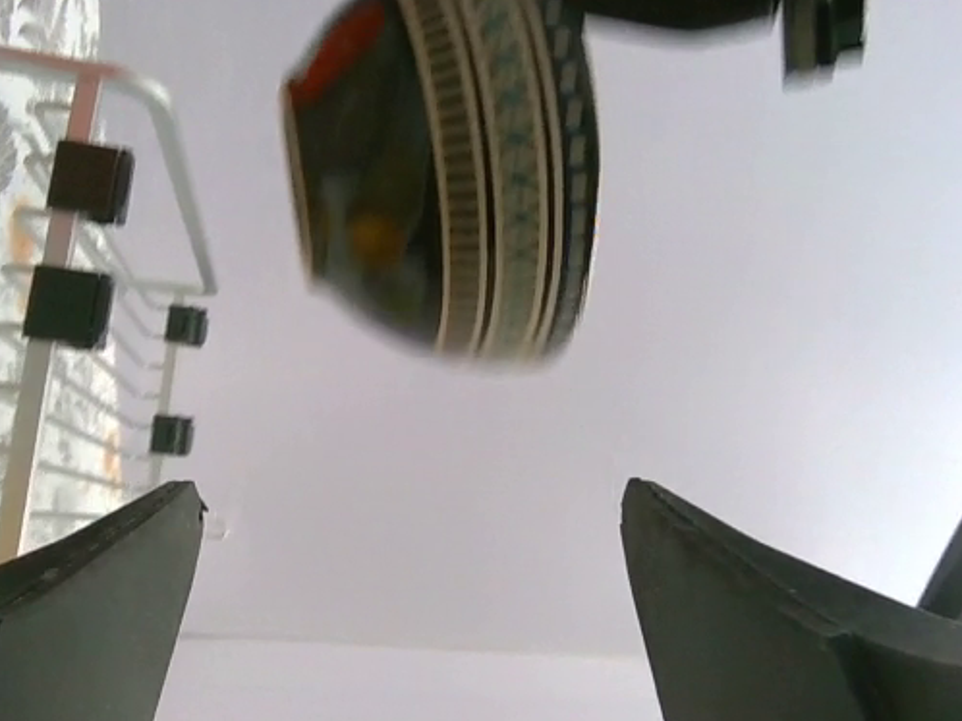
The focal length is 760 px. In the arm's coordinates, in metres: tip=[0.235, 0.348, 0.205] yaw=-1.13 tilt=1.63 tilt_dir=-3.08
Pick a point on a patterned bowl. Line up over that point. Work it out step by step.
Patterned bowl: at (439, 109)
Where the gripper would land: left of the picture
Gap right in the picture ~ 0.023 m
Gap up in the picture ~ -0.073 m
Picture right, in the arm's axes = (cos(yaw), sin(yaw)) = (cos(-1.13), sin(-1.13)) = (0.427, -0.904)
Picture up, in the arm's axes = (-sin(yaw), cos(yaw)) = (0.904, 0.427)
Move = gap right * picture right + gap up * picture up = 0.023 * (0.427, -0.904) + (-0.073) * (0.904, 0.427) = (-0.056, -0.052) m
Target = tip + move = (0.235, 0.348) + (-0.056, -0.052) = (0.179, 0.296) m
Distance to move = sqrt((-0.056)**2 + (-0.052)**2) = 0.076 m
Lined up before the move (within 0.02 m)? 0.076 >= 0.02, so no
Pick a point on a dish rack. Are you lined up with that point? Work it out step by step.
Dish rack: at (95, 321)
Where the gripper would land: left of the picture
Gap right in the picture ~ -0.136 m, after correcting for the viewing angle (in raw pixels, the point is right of the landing spot)
Gap up in the picture ~ -0.089 m
Picture right, in the arm's axes = (cos(yaw), sin(yaw)) = (cos(-1.13), sin(-1.13)) = (0.427, -0.904)
Picture up, in the arm's axes = (-sin(yaw), cos(yaw)) = (0.904, 0.427)
Move = gap right * picture right + gap up * picture up = -0.136 * (0.427, -0.904) + (-0.089) * (0.904, 0.427) = (-0.139, 0.085) m
Target = tip + move = (0.235, 0.348) + (-0.139, 0.085) = (0.096, 0.433) m
Distance to move = sqrt((-0.139)**2 + 0.085**2) = 0.163 m
Lined up (within 0.02 m)? 0.163 >= 0.02, so no
